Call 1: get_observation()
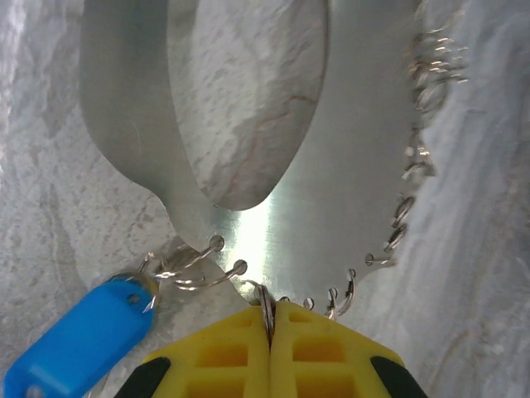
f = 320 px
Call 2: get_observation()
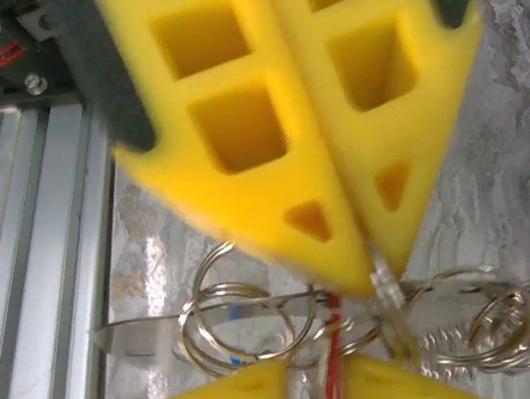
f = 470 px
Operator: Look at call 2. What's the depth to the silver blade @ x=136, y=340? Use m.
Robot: Maybe 0.245m.
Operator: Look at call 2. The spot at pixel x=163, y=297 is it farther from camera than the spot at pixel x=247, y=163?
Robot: yes
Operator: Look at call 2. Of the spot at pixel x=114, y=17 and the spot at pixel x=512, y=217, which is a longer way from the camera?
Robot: The spot at pixel x=512, y=217, I'd say.
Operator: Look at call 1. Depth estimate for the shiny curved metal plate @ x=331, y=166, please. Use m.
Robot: About 0.127m.
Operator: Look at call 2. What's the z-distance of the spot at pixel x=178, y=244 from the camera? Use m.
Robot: Close to 0.272m.
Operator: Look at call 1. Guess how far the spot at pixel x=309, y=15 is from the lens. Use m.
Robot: Maybe 0.121m.
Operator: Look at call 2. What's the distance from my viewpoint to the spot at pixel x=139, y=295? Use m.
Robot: It's roughly 0.261m from the lens.
